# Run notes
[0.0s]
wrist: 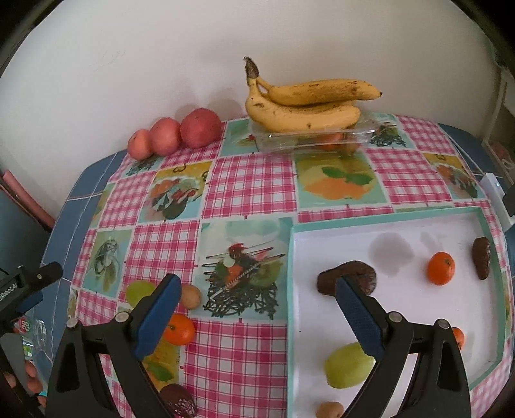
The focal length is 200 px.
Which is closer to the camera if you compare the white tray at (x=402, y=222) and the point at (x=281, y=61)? The white tray at (x=402, y=222) sits closer.
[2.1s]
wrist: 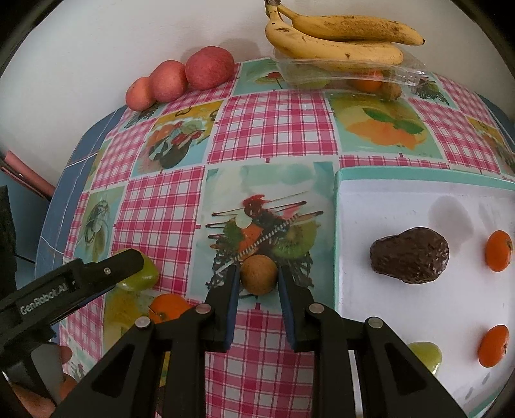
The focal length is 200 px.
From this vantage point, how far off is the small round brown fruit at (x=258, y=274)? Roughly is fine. Close to 121 mm.
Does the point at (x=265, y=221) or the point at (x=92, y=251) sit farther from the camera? The farther one is the point at (x=92, y=251).
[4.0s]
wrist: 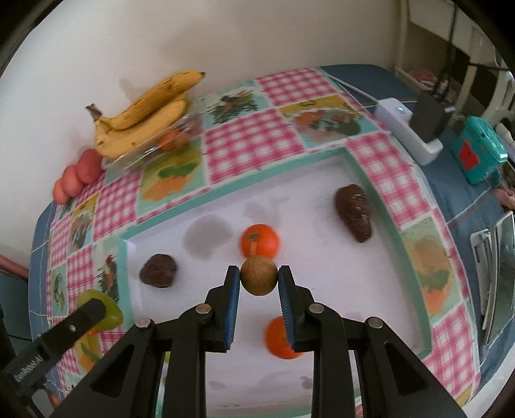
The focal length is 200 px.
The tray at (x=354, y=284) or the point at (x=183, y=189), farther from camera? I think the point at (x=183, y=189).
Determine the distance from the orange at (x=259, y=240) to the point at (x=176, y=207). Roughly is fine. Looks like 104 mm.
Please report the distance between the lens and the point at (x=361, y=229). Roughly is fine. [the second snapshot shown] 128 mm from the camera.
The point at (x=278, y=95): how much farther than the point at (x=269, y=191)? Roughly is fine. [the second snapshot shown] By about 49 mm.
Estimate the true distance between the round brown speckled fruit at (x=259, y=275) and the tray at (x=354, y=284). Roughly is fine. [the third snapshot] About 103 mm apart.
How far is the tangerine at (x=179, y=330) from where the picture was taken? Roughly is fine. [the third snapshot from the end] Looks like 164 mm.
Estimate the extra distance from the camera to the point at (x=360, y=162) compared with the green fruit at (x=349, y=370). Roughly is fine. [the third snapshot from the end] The point at (x=360, y=162) sits 148 mm further back.
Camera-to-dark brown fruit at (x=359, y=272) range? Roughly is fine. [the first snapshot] Around 152 mm.
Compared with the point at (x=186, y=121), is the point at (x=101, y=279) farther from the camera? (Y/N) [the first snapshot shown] N
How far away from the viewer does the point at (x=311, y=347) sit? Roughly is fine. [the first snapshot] It's about 153 mm away.
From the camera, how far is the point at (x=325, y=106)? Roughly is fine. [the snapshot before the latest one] Around 182 mm.
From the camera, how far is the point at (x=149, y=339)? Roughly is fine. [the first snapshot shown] Estimated at 64 mm.
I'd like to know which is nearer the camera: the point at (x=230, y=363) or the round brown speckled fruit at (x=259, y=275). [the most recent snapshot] The round brown speckled fruit at (x=259, y=275) is closer to the camera.
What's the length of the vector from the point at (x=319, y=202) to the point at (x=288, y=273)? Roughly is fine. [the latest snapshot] About 114 mm.
